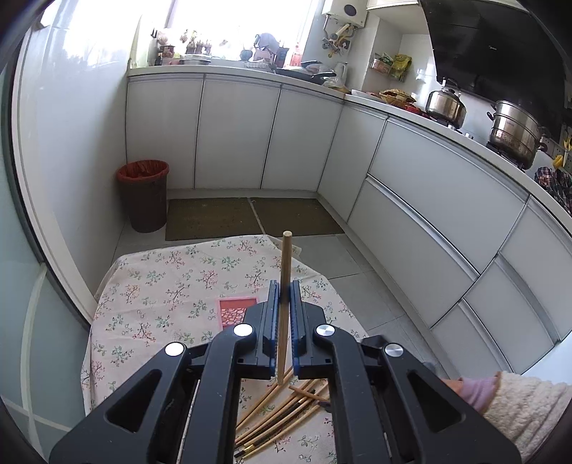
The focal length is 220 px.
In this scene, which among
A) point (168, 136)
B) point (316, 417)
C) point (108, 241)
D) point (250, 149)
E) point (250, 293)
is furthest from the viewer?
point (250, 149)

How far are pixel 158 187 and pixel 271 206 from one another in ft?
2.322

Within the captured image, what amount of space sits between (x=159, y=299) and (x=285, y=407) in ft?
1.146

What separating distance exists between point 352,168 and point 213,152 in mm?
763

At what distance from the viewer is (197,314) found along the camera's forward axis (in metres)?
0.426

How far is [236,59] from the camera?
1.221 m

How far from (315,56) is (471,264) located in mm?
1746

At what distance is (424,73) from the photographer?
1.011 metres

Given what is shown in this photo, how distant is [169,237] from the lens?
0.950m

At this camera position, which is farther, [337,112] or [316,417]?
[337,112]

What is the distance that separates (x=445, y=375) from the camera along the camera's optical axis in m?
0.601

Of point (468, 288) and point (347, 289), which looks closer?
point (468, 288)

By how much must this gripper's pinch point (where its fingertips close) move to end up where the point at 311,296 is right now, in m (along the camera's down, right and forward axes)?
(0.126, 0.065, 0.412)

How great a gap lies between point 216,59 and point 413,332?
78.70 inches

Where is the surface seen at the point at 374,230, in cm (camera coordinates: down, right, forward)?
(-1.6, 43.9, 103.0)

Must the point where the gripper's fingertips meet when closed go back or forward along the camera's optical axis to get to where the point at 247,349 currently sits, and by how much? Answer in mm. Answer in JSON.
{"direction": "back", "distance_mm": 60}

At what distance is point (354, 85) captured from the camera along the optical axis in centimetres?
136.0

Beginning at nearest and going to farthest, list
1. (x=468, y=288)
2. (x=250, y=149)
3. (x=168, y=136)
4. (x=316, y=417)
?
(x=316, y=417), (x=468, y=288), (x=168, y=136), (x=250, y=149)

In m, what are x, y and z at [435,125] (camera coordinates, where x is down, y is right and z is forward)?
(-0.414, 0.568, 0.620)

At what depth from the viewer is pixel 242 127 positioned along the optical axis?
1056mm

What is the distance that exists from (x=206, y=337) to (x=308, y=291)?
0.922 ft

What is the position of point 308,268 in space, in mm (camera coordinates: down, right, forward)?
(100, 64, 613)

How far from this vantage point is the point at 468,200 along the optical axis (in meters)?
0.564

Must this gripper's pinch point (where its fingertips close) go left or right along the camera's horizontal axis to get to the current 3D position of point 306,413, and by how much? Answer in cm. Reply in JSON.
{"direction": "right", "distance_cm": 3.7}

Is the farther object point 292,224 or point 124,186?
point 292,224

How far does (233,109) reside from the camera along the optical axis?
0.976 m

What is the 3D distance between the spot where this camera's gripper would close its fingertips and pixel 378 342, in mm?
179
